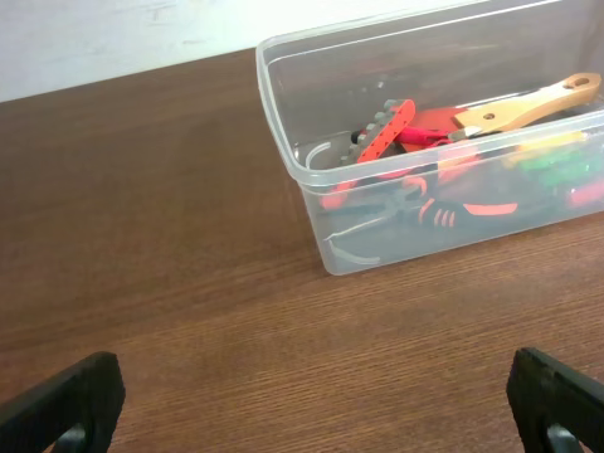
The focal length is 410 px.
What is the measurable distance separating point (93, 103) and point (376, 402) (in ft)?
1.641

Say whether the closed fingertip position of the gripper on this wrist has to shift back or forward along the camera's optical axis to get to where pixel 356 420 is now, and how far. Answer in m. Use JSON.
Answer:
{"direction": "forward", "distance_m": 0.115}

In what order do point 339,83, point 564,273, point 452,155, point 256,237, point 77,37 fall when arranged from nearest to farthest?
point 452,155 < point 564,273 < point 256,237 < point 339,83 < point 77,37

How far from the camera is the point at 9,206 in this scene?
39.3 cm

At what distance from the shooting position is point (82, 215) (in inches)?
14.45

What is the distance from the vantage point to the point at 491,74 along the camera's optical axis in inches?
14.67

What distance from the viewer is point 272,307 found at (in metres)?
0.268

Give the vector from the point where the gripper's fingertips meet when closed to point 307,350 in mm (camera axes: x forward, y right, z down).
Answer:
(148, 0, 40)

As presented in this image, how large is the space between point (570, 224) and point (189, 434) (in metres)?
0.277

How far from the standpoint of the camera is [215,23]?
0.548m

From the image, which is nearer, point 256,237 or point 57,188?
point 256,237

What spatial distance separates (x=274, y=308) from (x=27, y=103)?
0.502 metres

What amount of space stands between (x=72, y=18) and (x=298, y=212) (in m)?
0.423

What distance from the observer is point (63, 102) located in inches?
21.36

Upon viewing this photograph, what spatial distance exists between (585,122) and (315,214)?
150mm

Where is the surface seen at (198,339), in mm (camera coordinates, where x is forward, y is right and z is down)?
(260, -65, 71)

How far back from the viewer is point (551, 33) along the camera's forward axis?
35.1 centimetres

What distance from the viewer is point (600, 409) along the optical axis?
0.210 feet

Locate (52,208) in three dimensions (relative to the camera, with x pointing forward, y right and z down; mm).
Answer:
(381, -228, -17)

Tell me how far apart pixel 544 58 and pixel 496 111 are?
0.274ft

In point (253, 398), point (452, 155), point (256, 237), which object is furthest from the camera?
point (256, 237)

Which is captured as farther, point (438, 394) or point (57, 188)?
point (57, 188)

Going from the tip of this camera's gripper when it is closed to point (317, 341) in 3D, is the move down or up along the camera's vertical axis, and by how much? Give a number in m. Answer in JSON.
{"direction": "down", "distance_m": 0.036}

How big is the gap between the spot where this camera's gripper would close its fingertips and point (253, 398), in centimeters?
15.0

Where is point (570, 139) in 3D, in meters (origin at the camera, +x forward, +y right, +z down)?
(0.211, 0.144, -0.047)

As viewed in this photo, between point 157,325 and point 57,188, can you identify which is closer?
point 157,325

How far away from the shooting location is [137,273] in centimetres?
30.8
